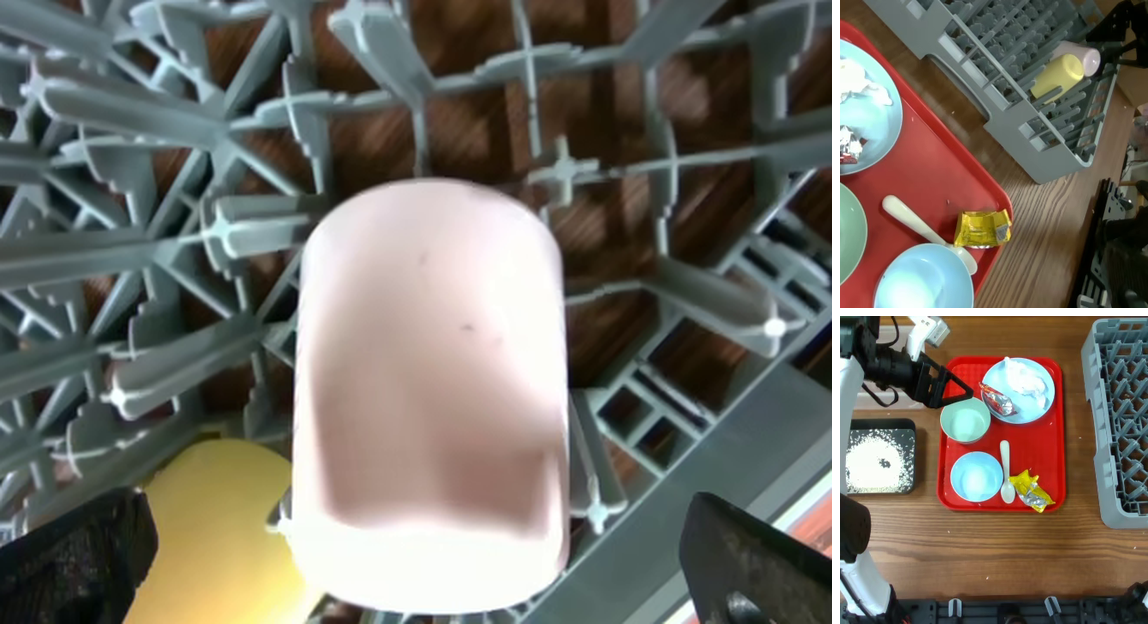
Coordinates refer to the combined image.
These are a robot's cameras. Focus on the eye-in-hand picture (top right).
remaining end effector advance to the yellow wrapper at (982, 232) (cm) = 22.9
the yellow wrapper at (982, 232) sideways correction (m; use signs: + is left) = -0.018
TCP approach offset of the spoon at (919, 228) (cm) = 21.0
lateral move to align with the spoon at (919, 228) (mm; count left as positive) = 64
